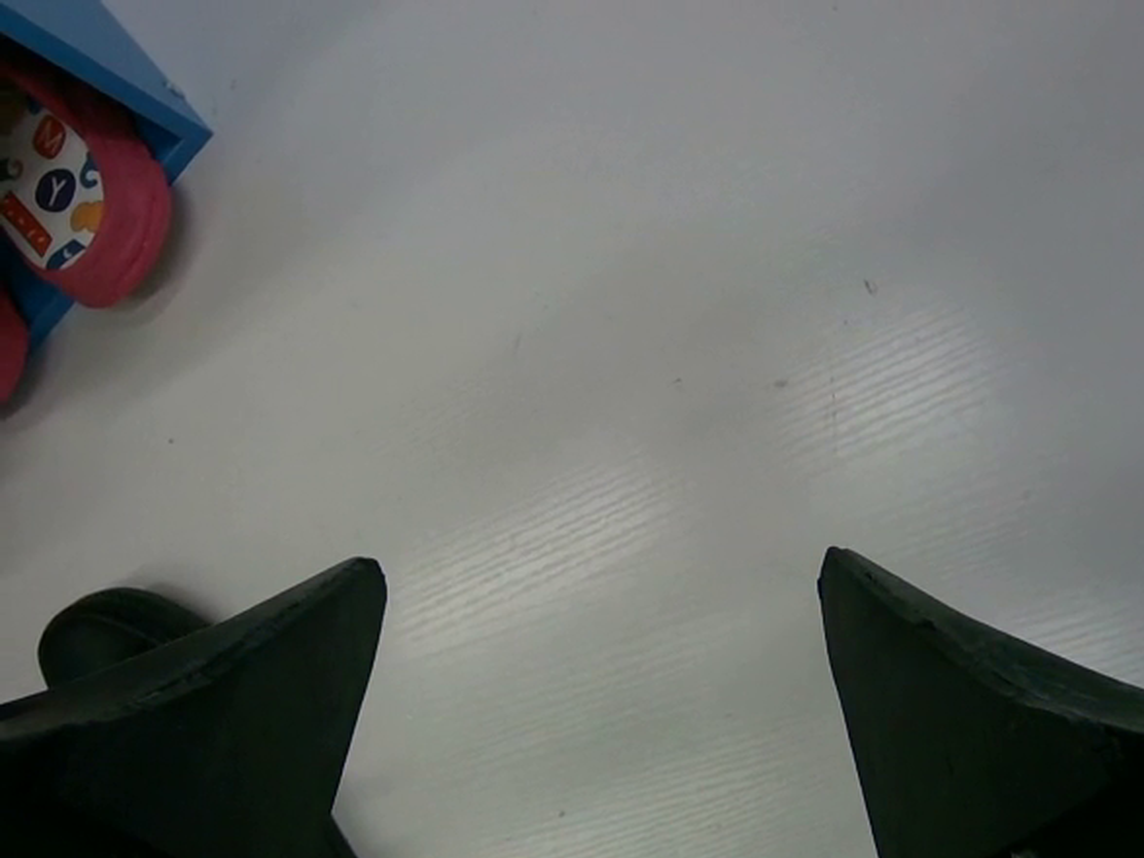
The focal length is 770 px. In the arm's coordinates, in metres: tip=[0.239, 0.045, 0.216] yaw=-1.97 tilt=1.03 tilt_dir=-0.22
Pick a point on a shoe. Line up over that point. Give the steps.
Shoe: at (119, 623)
Where the gripper would land: (744, 570)
Gap right in the picture ~ -0.300 m
Gap up in the picture ~ -0.025 m
Picture right, in the arm's axes = (cos(yaw), sin(yaw)) = (cos(-1.97), sin(-1.97)) = (-0.389, -0.921)
Picture up, in the arm's axes = (-sin(yaw), cos(yaw)) = (0.921, -0.389)
Move = gap right * picture right + gap up * picture up = -0.300 * (-0.389, -0.921) + (-0.025) * (0.921, -0.389) = (0.094, 0.286) m
Target = tip + move = (0.239, 0.045) + (0.094, 0.286) = (0.333, 0.331) m
Distance to move = sqrt(0.094**2 + 0.286**2) = 0.301 m
Lined up already (within 0.02 m)? 0.301 >= 0.02, so no
